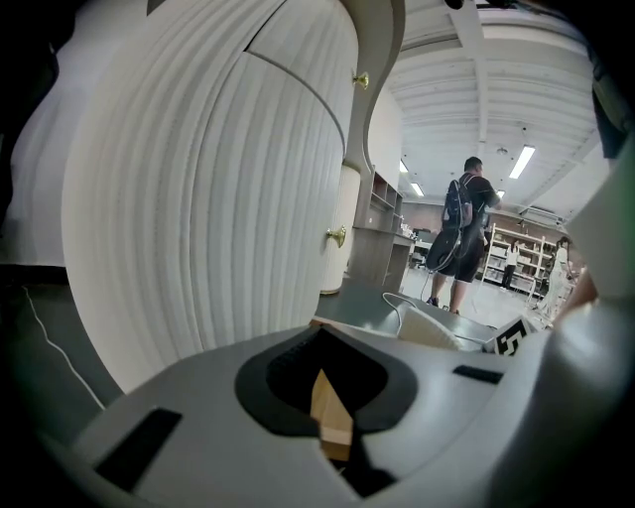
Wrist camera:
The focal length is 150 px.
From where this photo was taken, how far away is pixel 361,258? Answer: 131.5 centimetres
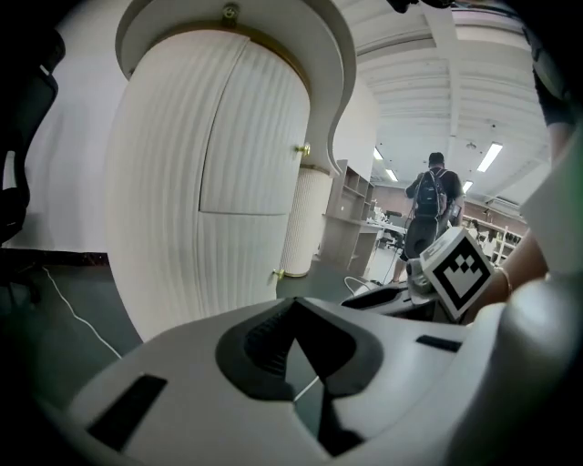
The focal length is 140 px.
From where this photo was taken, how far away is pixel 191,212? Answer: 11.5 centimetres
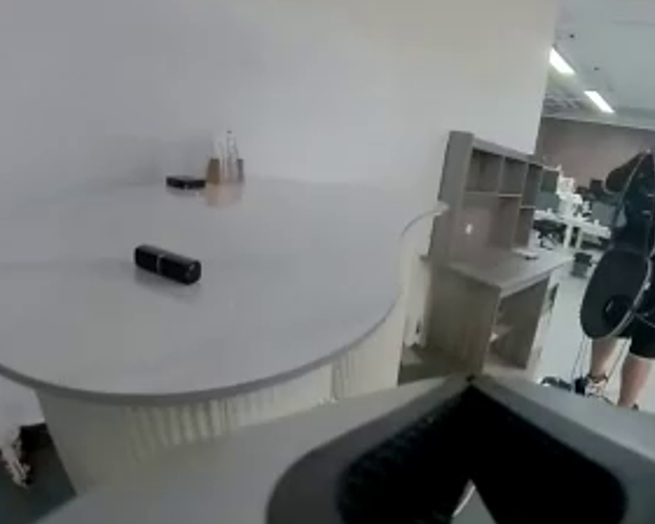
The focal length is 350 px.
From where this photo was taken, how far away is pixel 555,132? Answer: 414.8 centimetres
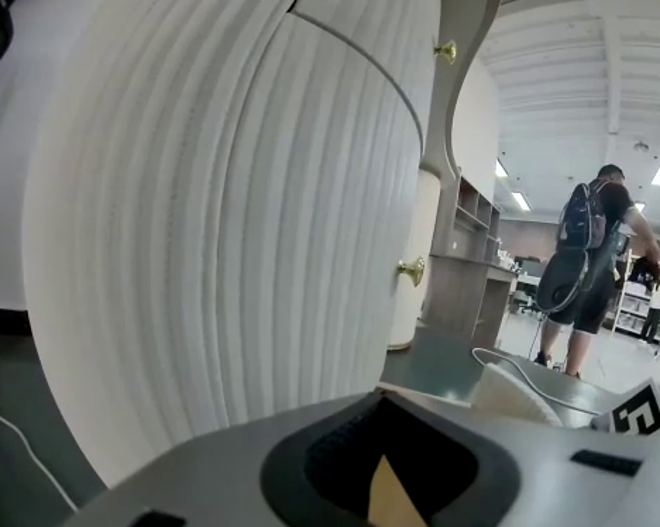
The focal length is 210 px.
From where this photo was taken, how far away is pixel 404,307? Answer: 74.7 centimetres
